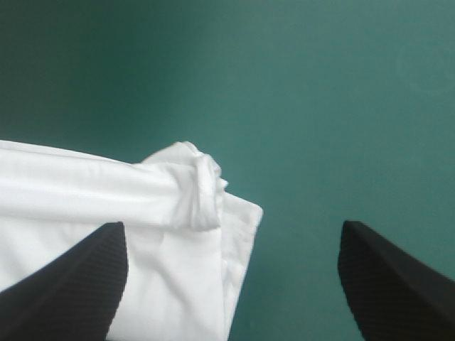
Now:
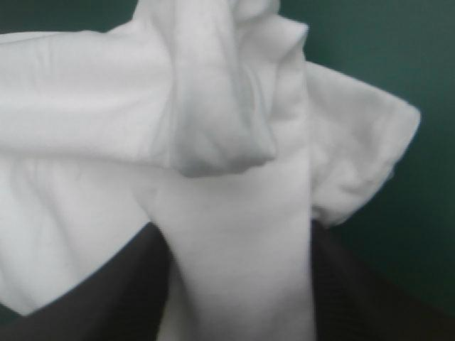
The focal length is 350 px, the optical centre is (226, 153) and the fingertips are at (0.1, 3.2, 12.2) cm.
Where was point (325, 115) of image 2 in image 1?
[228, 212]
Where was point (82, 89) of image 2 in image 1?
[120, 192]
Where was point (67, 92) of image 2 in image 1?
[112, 192]
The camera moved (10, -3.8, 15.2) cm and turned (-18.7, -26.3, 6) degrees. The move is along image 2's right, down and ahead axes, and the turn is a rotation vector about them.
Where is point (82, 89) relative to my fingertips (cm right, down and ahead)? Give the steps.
Same point in image 1: (120, 192)
Lens distortion: small
With the camera's turn undone = (120, 192) rotated by (18.7, 26.3, -6) degrees = (284, 77)
Parallax in x = 284 - 82 = 202 px
Pixels from centre = 284 - 226 = 58 px
Depth = (focal length · move right - pixels from centre · move ahead) / parallax = (350 · 10 - 58 · 15.2) / 202 = (3500 - 881.6) / 202 = 2618.4 / 202 = 13.0 cm
Right of the camera = (x - centre x) · depth / focal length = (82 - 226) · 13.0 / 350 = -5.3 cm
Down from the camera = (y - centre y) · depth / focal length = (89 - 153) · 13.0 / 350 = -2.4 cm
Offset = (right, down, depth) - fingertips = (-5.3, -2.4, 13.0) - (0.1, 3.2, 12.2) = (-5.4, -5.6, 0.8) cm
Between the fingers? no
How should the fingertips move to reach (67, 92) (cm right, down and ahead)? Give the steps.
Same point in image 1: (112, 192)
Lens distortion: small
With the camera's turn undone = (112, 192) rotated by (18.7, 26.3, -6) degrees = (276, 78)
Parallax in x = 276 - 67 = 209 px
Pixels from centre = 276 - 226 = 50 px
Depth = (focal length · move right - pixels from centre · move ahead) / parallax = (350 · 10 - 50 · 15.2) / 209 = (3500 - 760) / 209 = 2740 / 209 = 13.1 cm
Right of the camera = (x - centre x) · depth / focal length = (67 - 226) · 13.1 / 350 = -6.0 cm
Down from the camera = (y - centre y) · depth / focal length = (92 - 153) · 13.1 / 350 = -2.3 cm
Offset = (right, down, depth) - fingertips = (-6.0, -2.3, 13.1) - (0.1, 3.2, 12.2) = (-6.1, -5.5, 0.9) cm
Between the fingers? no
